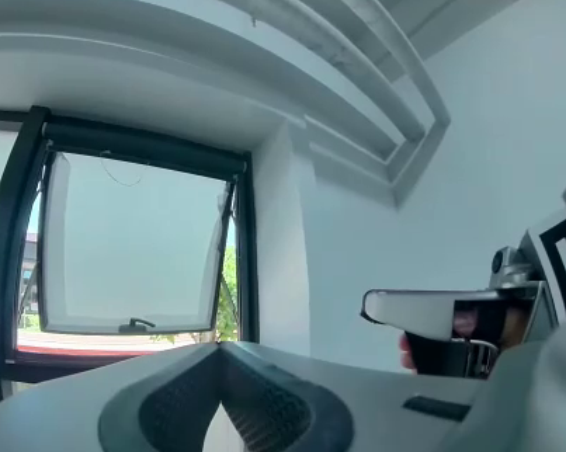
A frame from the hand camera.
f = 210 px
Operator: Depth reading at the surface at <260, 320>? Give it in centimetres.
Robot: 78.1
Operator: How far from the camera would you say the surface at <377, 174> is? Give it in centimetres.
Robot: 140.5
Operator: Could you tell me how far apart the surface at <179, 160> and the surface at <260, 320> really are? Give it in centimetres.
Robot: 71.5
Operator: Find the real distance, not the image one, between the surface at <377, 174> and the surface at <75, 68>. Give it in centimetres.
Robot: 161.0
Operator: Tell me which of the surface at <412, 200> and the surface at <252, 320> sits nearer to the lens.
Robot: surface at <252, 320>
